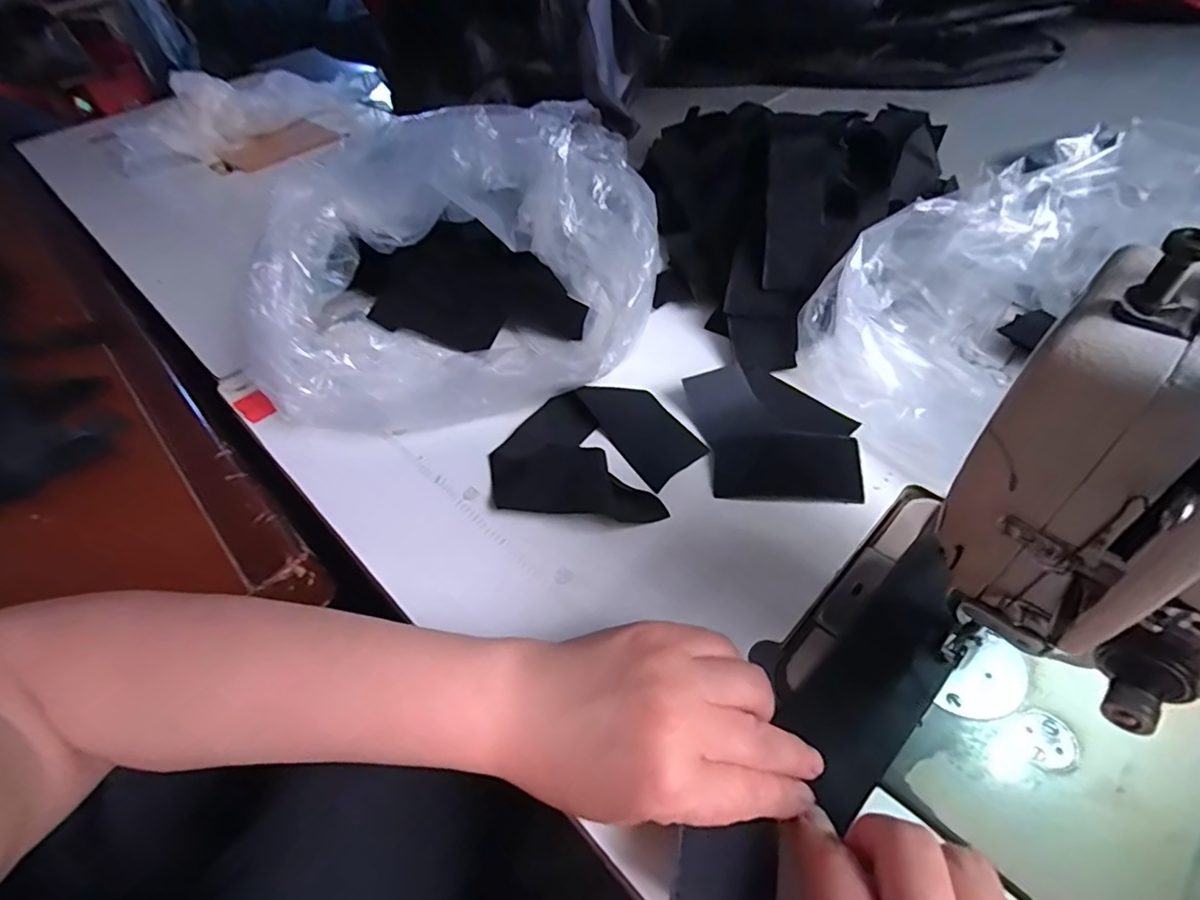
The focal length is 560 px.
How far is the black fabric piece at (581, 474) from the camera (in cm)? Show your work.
Endpoints: (511, 434), (705, 456)
True size ≈ 14.3 cm
Apparent size = √((705 − 511)² + (456 − 434)²) = 195 px
Distance = focal length × true size ÷ apparent size = 560 × 14.3 ÷ 195 = 41.1 cm
